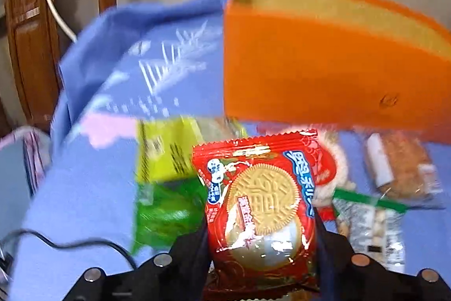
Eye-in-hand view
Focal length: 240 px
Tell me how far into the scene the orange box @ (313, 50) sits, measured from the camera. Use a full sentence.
Looking through the camera, the orange box @ (313, 50) is about 17.6 centimetres away.
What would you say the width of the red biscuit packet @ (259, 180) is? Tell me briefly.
The width of the red biscuit packet @ (259, 180) is 4.6 centimetres.
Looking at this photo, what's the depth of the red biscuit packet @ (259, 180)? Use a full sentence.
The camera sees the red biscuit packet @ (259, 180) at a depth of 10.4 centimetres.
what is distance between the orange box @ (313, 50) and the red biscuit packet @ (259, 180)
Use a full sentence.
The red biscuit packet @ (259, 180) lies at a distance from the orange box @ (313, 50) of about 12.5 centimetres.
